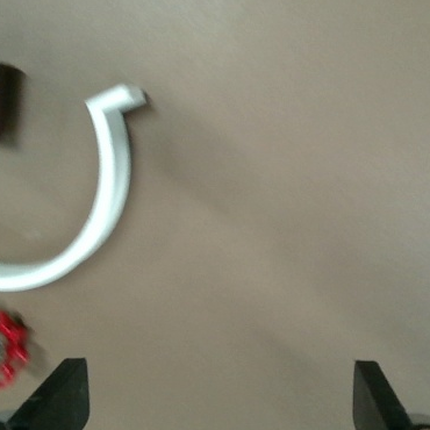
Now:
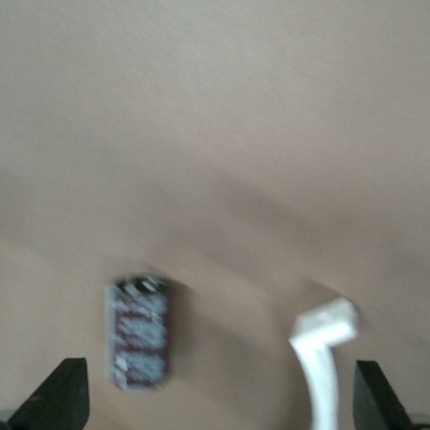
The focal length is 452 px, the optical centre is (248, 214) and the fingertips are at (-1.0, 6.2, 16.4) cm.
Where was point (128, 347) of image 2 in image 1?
out of view
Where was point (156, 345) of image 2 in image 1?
out of view
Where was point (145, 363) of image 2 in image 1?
out of view
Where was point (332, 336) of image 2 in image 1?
[115, 99]
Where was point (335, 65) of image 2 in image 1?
out of view
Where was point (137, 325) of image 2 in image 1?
out of view
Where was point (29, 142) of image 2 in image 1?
out of view
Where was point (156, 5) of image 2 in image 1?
out of view
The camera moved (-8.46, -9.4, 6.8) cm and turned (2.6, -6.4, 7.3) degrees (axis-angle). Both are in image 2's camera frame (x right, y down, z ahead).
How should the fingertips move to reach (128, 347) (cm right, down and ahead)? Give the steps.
Match in image 1: out of view, so can't triangulate
Depth ≈ 20.1 cm
Right of the camera = (x - centre x) · depth / focal length = (128 - 248) · 20.1 / 452 = -5.3 cm
Down from the camera = (y - centre y) · depth / focal length = (347 - 214) · 20.1 / 452 = 5.9 cm
From the fingertips = (right, down, depth) - fingertips = (-5.3, 5.9, 20.1) - (-1.0, 6.2, 16.4) = (-4.3, -0.3, 3.7) cm
Between the fingers? no
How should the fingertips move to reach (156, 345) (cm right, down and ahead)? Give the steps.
Match in image 1: out of view, so can't triangulate
Depth ≈ 20.3 cm
Right of the camera = (x - centre x) · depth / focal length = (156 - 248) · 20.3 / 452 = -4.1 cm
Down from the camera = (y - centre y) · depth / focal length = (345 - 214) · 20.3 / 452 = 5.9 cm
From the fingertips = (right, down, depth) - fingertips = (-4.1, 5.9, 20.3) - (-1.0, 6.2, 16.4) = (-3.1, -0.3, 3.9) cm
Between the fingers? no
